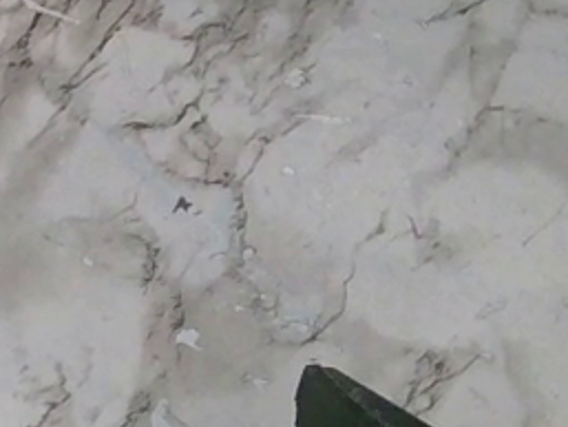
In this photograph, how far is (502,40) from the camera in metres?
0.365

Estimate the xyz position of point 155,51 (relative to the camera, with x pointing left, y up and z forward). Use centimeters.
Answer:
(4.8, 5.9, 35.3)

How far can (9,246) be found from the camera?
325 millimetres

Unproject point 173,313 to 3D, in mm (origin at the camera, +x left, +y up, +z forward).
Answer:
(38, -34, 324)

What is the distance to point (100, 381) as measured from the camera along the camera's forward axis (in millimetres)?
314

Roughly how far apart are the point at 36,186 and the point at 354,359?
12.4 centimetres

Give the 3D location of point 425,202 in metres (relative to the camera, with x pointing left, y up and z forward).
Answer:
(-0.045, 0.003, 0.344)

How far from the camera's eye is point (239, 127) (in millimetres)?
346

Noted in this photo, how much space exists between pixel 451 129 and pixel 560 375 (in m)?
0.089

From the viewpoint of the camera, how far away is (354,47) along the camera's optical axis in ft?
1.178

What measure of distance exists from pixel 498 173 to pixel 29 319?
0.167 m

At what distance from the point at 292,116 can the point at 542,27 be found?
0.305ft

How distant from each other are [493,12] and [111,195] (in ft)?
0.494

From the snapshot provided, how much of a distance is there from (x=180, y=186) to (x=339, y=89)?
66mm

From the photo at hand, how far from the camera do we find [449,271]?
1.107 feet

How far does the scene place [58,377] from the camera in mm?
313

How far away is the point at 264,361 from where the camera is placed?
322 mm

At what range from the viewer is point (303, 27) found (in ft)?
1.181
